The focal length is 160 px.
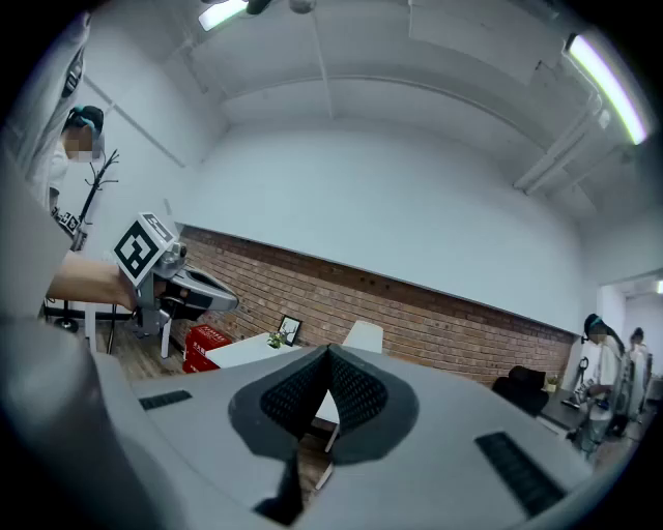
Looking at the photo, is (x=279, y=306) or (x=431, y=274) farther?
(x=279, y=306)

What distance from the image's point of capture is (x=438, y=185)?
1017 millimetres

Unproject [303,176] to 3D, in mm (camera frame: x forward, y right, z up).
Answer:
(1195, -224, 758)

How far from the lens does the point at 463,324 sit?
925 mm

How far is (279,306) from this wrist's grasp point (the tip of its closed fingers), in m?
1.166

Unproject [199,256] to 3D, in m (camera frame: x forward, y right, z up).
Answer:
(1.436, -1.442, 0.117)

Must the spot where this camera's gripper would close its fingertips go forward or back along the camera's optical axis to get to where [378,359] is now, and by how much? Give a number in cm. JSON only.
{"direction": "back", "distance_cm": 2.2}

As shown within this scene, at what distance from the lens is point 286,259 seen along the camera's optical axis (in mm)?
1252

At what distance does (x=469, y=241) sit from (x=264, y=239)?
1550 mm

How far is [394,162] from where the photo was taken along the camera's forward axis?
1.101 metres

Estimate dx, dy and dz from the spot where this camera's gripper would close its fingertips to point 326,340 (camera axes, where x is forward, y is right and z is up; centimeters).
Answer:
(96.0, -1.4, -47.8)

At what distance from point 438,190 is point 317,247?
105.1 cm

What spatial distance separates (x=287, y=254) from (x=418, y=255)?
0.983 metres

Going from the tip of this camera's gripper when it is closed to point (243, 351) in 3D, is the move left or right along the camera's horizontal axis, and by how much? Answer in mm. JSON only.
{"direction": "left", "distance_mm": 474}

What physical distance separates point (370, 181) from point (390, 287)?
2.673 ft

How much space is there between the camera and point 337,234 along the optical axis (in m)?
1.065

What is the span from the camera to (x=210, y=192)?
1393mm

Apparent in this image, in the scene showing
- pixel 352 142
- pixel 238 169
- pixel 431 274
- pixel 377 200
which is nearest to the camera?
pixel 431 274

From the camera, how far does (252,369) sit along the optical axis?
7.0cm

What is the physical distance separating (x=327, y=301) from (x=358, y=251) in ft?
1.412

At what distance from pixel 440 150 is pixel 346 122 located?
0.964 metres

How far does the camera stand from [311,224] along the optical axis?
1109mm

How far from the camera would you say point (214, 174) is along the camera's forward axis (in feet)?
4.731

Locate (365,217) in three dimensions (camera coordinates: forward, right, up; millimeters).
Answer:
(1054, 249, 343)

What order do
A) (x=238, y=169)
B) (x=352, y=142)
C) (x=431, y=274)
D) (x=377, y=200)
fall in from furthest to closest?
(x=238, y=169) > (x=352, y=142) > (x=377, y=200) > (x=431, y=274)

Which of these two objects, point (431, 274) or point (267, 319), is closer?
point (431, 274)

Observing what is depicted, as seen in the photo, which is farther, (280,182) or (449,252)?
(280,182)
